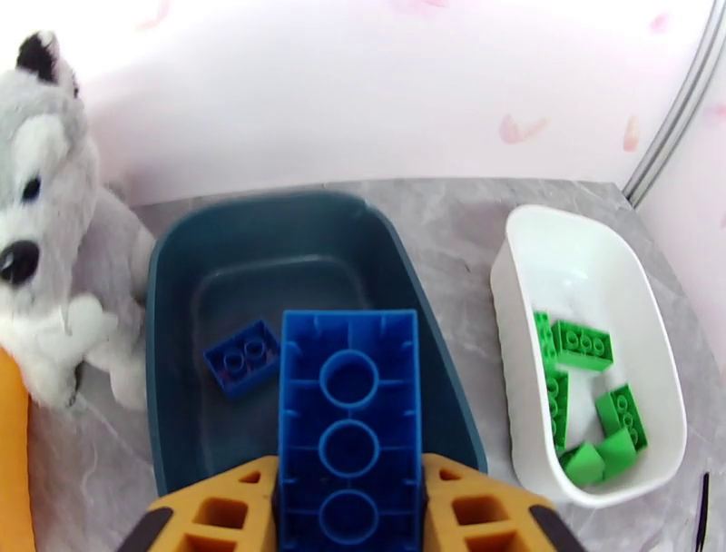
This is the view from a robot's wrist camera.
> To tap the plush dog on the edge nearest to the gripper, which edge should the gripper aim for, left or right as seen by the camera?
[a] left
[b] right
[b] right
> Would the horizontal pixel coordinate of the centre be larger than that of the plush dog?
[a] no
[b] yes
[b] yes
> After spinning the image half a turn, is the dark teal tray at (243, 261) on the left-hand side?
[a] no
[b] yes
[a] no
